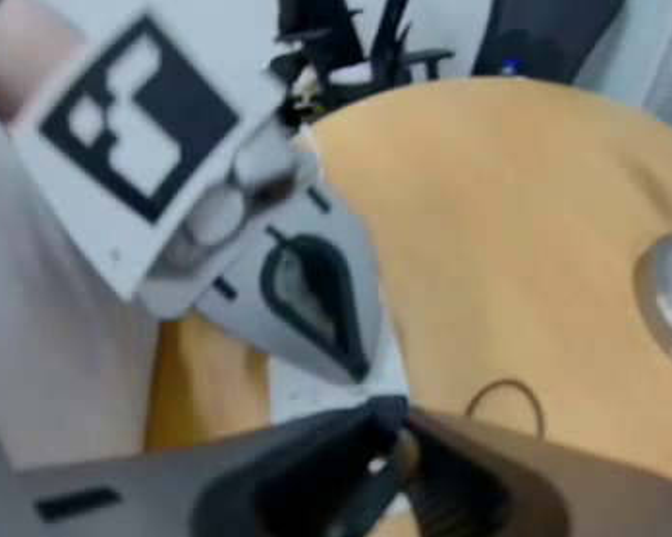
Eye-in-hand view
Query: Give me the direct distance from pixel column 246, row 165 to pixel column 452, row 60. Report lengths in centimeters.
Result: 210.1 cm
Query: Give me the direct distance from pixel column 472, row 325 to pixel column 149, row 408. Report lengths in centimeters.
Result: 30.0 cm
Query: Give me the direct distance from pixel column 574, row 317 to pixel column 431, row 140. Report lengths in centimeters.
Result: 30.3 cm
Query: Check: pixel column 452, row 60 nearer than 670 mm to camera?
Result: No
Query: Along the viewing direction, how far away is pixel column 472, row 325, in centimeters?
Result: 22.5 cm
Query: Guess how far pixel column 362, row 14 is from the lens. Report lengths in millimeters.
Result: 1439 mm
